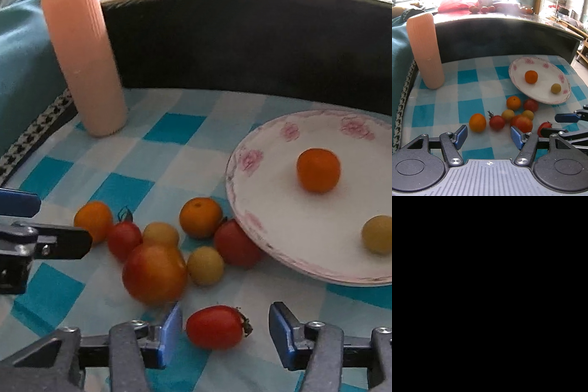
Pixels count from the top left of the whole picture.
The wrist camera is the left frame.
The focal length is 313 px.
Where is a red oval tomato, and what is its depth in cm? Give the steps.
Location: (216, 327)
Endpoints: (188, 339), (246, 318)
Size in the image = sqrt((246 - 188)^2 + (339 - 318)^2) = 62 px
Actual size: about 3.1 cm
Depth = focal length * actual size / size in the image = 313 * 3.1 / 62 = 15.7 cm
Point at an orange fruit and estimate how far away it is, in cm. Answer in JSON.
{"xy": [318, 170], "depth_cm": 22.4}
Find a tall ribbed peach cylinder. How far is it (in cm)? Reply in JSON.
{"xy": [84, 58], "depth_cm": 25.1}
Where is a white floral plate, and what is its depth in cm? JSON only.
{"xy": [264, 205], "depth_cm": 23.4}
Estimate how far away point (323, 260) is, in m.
0.201
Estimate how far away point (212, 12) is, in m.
0.267
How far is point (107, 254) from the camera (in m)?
0.235
